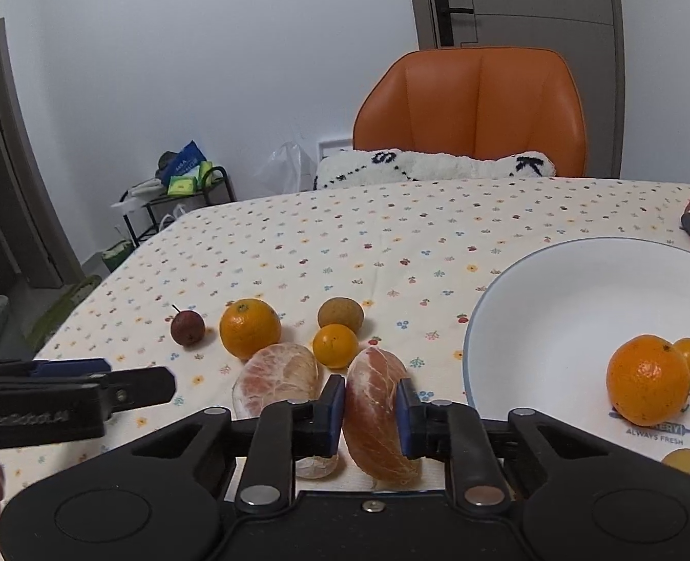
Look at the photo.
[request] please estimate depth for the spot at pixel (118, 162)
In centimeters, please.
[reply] about 193.8 cm
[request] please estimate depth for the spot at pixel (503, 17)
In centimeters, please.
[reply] about 116.4 cm
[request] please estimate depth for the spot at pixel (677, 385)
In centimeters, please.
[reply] about 11.2 cm
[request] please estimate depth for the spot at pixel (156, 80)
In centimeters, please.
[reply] about 161.4 cm
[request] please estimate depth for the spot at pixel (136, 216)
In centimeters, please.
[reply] about 191.6 cm
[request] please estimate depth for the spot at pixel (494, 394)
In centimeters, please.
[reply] about 15.6 cm
